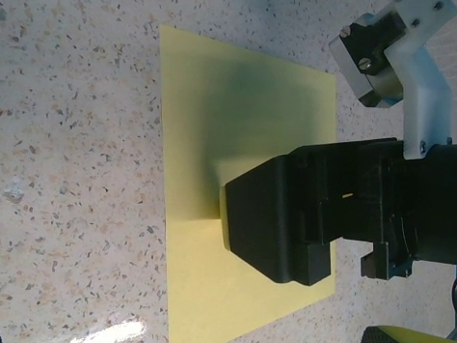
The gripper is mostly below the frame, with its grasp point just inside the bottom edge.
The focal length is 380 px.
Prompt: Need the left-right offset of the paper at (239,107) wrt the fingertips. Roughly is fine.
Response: 4 cm to the right

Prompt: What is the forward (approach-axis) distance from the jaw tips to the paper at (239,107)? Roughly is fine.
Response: 18 cm

